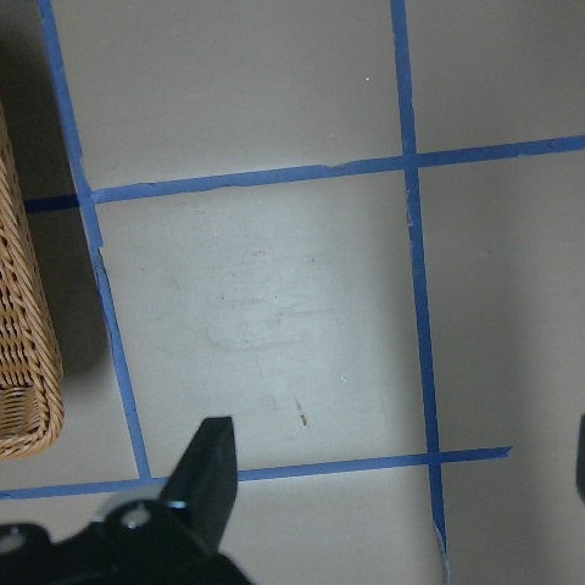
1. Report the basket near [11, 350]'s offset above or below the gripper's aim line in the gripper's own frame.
For the arm to point straight at the basket near [11, 350], its up/down shift in the gripper's frame is 6.0 centimeters down.
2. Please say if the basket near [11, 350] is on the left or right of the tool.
The side of the gripper that the basket is on is the left.
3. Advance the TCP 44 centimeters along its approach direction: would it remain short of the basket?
no
